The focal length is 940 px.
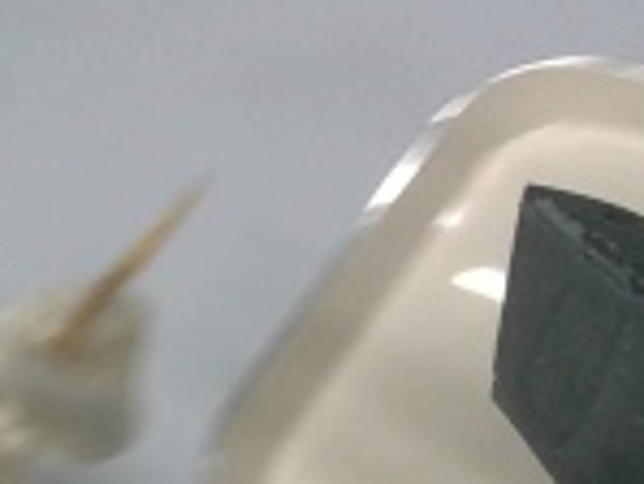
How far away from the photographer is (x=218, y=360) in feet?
0.877

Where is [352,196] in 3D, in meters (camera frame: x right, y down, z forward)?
(0.008, -0.013, 0.281)

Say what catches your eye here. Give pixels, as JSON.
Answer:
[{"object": "skewered marshmallows", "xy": [58, 378]}]

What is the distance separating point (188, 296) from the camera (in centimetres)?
28.5

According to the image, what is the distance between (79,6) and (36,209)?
0.114 m

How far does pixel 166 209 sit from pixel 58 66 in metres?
0.112

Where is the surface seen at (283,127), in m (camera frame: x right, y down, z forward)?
(-0.013, -0.037, 0.308)

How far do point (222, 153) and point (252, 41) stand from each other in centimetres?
5.1

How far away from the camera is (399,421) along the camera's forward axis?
0.235 metres

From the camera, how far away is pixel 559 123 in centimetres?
26.1

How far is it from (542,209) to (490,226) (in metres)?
0.158

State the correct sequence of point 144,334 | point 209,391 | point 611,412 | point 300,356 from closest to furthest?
point 611,412
point 300,356
point 209,391
point 144,334

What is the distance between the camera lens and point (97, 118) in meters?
0.351

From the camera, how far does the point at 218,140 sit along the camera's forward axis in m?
0.317

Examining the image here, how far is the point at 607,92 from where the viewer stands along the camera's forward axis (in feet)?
0.815

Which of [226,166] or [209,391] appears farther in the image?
[226,166]

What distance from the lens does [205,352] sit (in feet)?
0.889

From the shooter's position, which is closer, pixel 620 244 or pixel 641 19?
pixel 620 244
